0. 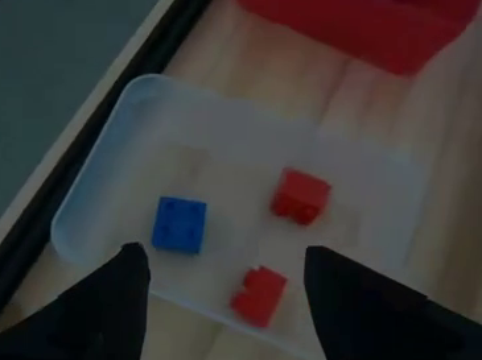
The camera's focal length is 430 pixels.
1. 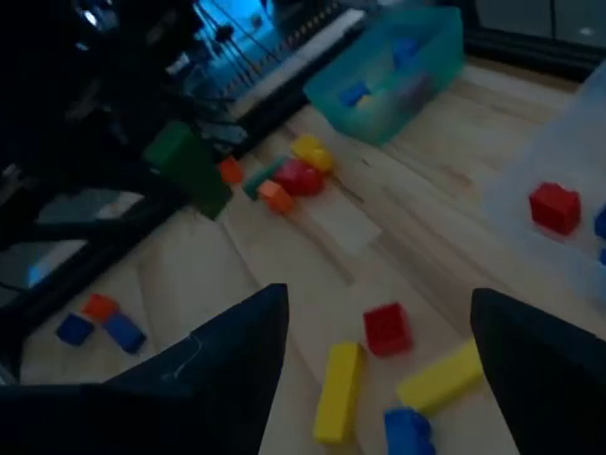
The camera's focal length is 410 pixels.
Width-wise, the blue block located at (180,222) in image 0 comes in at 3.2 cm.
